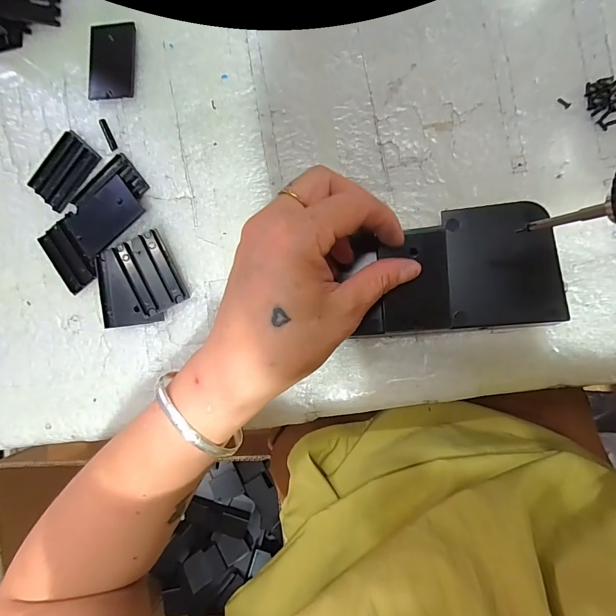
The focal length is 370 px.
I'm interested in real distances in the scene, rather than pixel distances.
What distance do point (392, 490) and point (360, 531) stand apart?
35 mm

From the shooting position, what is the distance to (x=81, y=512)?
0.20m

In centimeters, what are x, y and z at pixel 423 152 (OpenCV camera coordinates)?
(7.6, -10.2, 24.0)

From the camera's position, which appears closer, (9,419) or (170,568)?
(9,419)

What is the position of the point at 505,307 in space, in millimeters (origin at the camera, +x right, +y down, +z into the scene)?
(117, 0, 218)

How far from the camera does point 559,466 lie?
0.23 metres

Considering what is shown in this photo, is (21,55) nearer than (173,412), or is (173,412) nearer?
(173,412)

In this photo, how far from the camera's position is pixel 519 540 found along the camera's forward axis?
0.16 meters

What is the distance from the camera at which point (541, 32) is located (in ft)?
0.75

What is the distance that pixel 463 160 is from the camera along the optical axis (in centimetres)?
23.6

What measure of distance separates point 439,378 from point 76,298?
27.5 cm

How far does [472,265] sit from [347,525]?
19.6cm

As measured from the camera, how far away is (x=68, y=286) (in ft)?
0.91

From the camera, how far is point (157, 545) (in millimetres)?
218

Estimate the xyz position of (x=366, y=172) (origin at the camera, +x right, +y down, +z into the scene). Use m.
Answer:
(0.039, -0.091, 0.246)

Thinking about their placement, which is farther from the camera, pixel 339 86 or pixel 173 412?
pixel 339 86

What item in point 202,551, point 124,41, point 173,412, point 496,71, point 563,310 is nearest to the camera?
point 173,412

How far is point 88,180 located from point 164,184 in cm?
6.0

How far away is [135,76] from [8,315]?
0.21 m

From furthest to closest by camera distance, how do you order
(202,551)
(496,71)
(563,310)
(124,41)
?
(202,551) > (124,41) > (496,71) > (563,310)

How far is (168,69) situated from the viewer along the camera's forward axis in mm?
270

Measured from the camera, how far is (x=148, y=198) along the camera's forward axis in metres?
0.27
